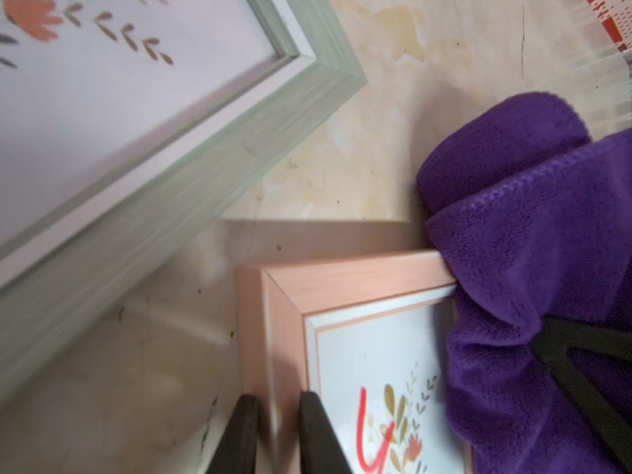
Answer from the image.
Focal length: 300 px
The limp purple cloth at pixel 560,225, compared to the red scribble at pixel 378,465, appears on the right side in the image.
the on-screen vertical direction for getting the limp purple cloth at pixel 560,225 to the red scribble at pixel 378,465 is down
